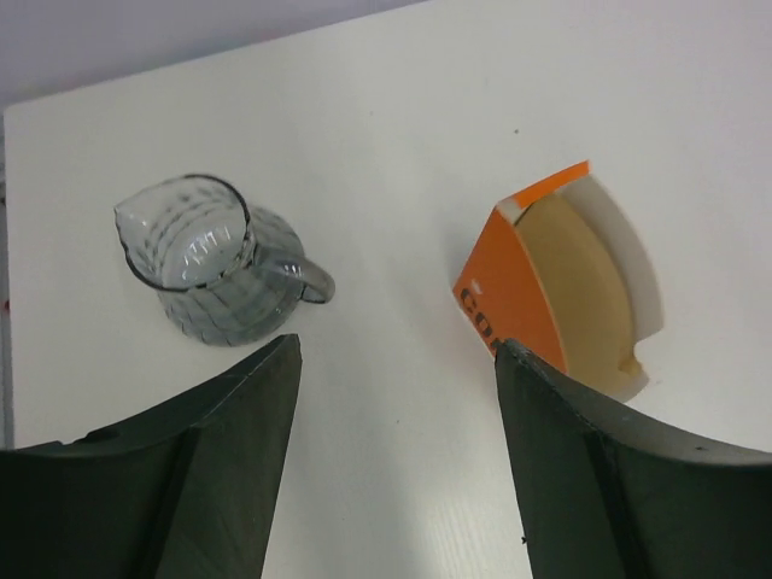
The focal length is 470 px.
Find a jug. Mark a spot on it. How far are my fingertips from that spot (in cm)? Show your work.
Where the fingertips would meet: at (395, 351), depth ~ 14.9 cm
Jug: at (250, 258), depth ~ 28.4 cm
Ahead = object depth - fingertip depth = 28.4 - 14.9 = 13.5 cm
Right of the fingertips ~ -8.6 cm
Down from the fingertips ~ -3.8 cm
Total distance = sqrt(ahead**2 + right**2 + down**2) = sqrt(13.5**2 + (-8.6)**2 + (-3.8)**2) = 16.5 cm
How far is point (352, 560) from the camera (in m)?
0.30
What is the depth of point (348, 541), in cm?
30.8
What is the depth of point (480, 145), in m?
0.39
